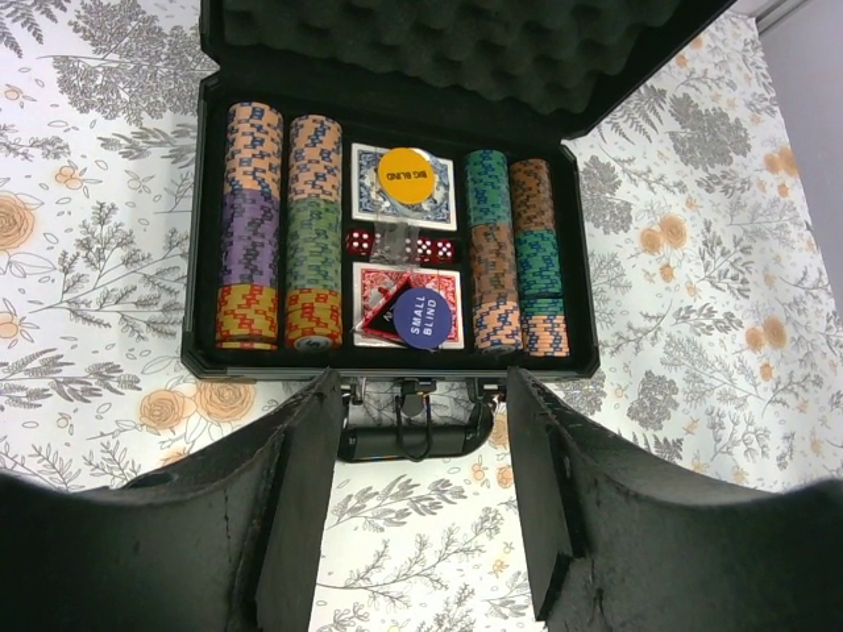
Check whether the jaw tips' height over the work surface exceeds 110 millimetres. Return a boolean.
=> True.
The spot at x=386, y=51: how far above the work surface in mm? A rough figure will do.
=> Its height is 88 millimetres.
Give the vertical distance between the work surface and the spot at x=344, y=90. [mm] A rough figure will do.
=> Its height is 58 millimetres.
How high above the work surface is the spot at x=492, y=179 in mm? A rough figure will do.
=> It's 46 millimetres up.
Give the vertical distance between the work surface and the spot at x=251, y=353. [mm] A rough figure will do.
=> It's 43 millimetres up.
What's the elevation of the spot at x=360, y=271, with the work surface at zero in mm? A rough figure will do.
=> It's 26 millimetres up.
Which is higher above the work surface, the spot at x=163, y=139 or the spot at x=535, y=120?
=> It's the spot at x=535, y=120.
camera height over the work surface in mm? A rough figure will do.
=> It's 391 millimetres up.
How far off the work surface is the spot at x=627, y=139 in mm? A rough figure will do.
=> It's 0 millimetres up.
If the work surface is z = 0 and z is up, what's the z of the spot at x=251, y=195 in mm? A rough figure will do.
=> Its height is 46 millimetres.
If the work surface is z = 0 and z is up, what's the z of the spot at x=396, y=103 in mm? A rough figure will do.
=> Its height is 56 millimetres.
